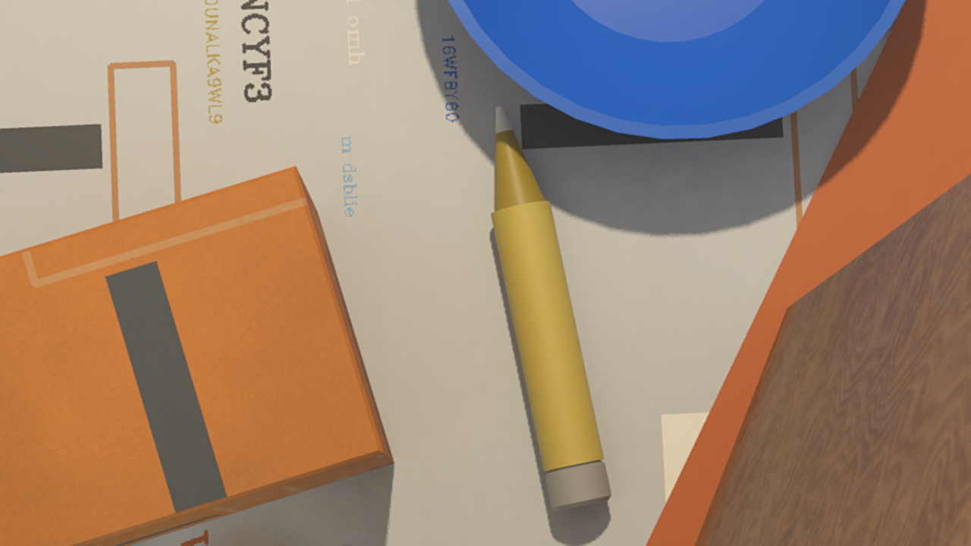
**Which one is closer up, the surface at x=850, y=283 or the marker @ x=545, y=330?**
surface at x=850, y=283

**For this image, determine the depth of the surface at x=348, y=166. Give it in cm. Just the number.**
65.0

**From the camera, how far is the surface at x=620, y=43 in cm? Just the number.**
64.7

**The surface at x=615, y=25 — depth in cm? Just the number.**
64.9

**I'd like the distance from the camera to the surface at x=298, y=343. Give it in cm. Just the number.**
56.4

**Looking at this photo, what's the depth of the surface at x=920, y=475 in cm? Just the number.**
34.0

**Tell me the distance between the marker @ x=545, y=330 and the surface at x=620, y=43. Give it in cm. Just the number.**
7.2

